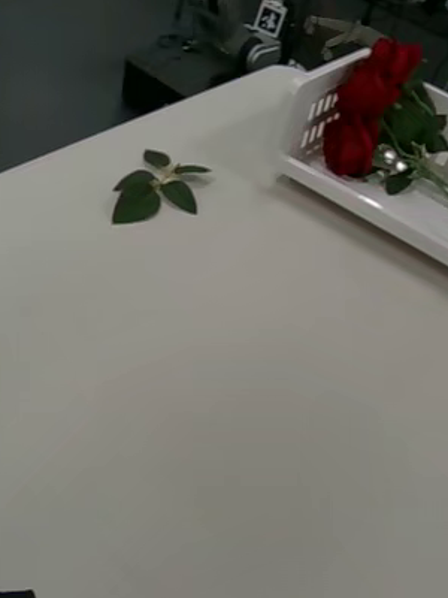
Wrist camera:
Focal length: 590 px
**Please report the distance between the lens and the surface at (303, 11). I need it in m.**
2.035 m

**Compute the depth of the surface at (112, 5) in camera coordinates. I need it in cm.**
321.1 cm

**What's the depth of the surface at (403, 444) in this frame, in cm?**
49.2 cm

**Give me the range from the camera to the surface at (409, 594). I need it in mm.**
395 mm

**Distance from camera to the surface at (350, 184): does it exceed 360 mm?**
yes

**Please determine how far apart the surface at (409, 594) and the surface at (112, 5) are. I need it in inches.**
134.3 in

